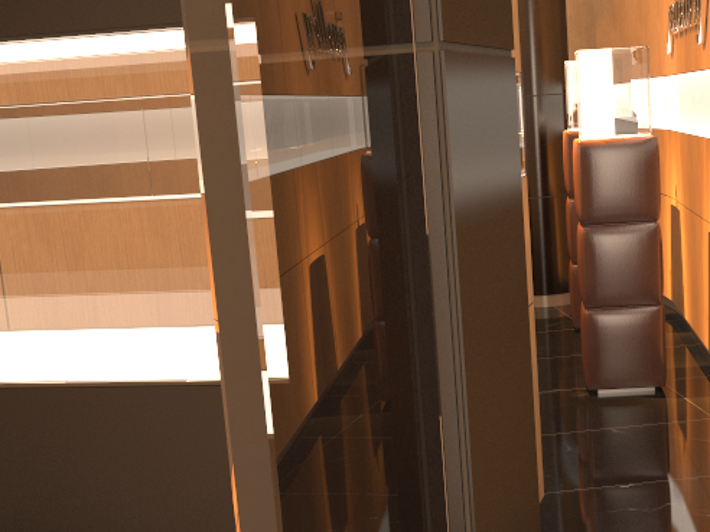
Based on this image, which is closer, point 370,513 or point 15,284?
point 370,513

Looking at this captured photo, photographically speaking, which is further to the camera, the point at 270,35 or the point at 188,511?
the point at 188,511

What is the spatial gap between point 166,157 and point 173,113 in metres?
0.05

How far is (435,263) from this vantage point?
4.57 ft

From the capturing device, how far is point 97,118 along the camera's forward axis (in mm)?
1502

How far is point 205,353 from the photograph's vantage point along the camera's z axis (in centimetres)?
150

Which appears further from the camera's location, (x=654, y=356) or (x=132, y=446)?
(x=654, y=356)

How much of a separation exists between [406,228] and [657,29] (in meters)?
9.27

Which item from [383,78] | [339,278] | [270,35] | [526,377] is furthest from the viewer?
[526,377]

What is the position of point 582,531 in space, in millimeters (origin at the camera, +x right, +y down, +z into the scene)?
(926, 1084, 5114)

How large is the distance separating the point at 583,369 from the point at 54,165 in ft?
20.8

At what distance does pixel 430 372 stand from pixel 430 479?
12 cm

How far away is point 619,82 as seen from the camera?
23.7ft

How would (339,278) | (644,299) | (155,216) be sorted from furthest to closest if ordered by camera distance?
1. (644,299)
2. (155,216)
3. (339,278)

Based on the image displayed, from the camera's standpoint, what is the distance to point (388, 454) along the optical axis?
93 cm

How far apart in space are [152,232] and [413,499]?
22.1 inches

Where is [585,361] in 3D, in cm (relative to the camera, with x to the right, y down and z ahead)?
(136, 56, 746)

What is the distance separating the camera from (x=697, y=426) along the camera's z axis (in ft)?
21.6

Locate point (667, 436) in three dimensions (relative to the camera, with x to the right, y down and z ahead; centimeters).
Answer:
(161, 87, 644)

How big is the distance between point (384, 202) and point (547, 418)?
6.16m

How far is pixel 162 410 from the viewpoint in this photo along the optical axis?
152cm

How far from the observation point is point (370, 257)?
89 cm

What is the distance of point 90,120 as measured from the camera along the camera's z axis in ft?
4.93
